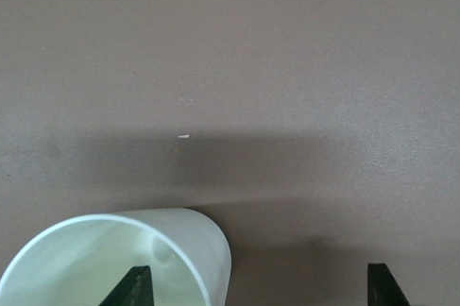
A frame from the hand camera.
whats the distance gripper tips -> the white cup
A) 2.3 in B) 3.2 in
B
